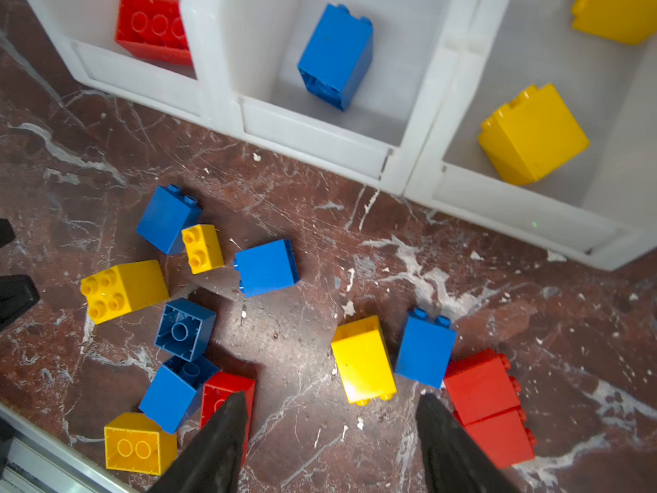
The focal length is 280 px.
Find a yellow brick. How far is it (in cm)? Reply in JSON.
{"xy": [120, 290], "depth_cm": 19.4}
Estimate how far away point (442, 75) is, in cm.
11.8
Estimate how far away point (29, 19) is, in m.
0.24
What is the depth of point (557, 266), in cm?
18.6
